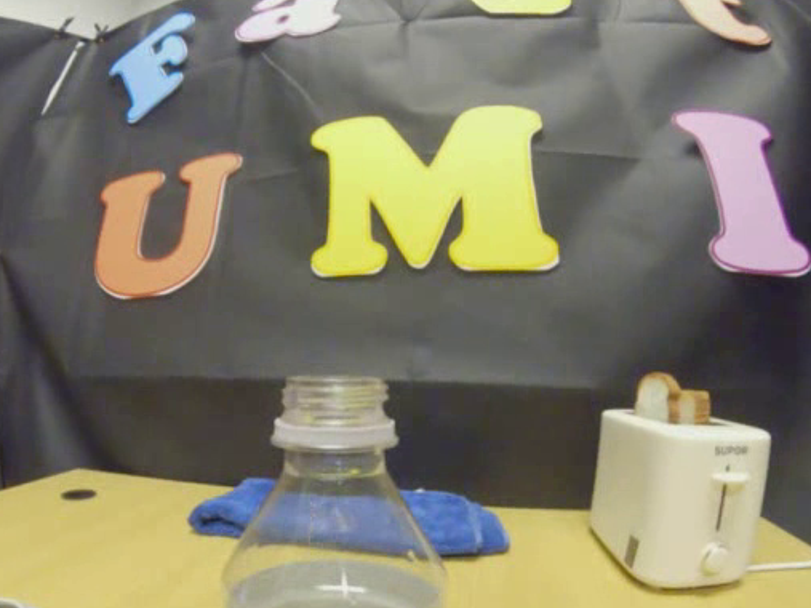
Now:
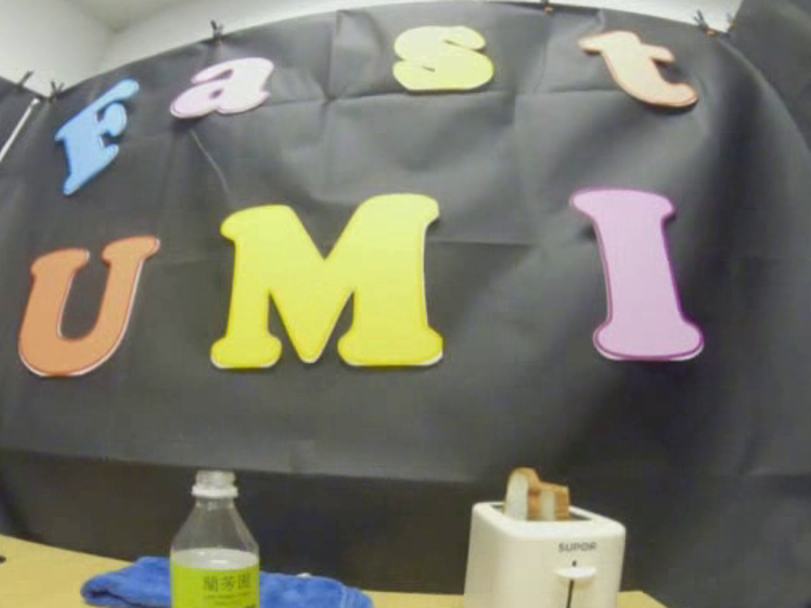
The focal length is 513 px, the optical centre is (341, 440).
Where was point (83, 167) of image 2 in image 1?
[146, 96]
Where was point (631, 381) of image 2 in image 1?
[744, 295]
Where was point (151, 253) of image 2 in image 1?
[233, 170]
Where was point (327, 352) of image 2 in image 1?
[437, 257]
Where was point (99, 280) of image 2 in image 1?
[179, 200]
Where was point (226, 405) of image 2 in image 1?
[330, 315]
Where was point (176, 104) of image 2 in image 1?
[241, 31]
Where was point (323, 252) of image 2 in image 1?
[425, 159]
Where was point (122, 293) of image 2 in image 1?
[205, 210]
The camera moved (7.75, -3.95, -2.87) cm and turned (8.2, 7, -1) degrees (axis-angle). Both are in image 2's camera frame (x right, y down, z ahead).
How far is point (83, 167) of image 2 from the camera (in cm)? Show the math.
Same point in image 1: (146, 96)
Lens distortion: too large to triangulate
Depth ~ 98.0 cm
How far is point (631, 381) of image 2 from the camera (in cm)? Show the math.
Same point in image 1: (744, 295)
Lens distortion: too large to triangulate
Depth ~ 59.8 cm
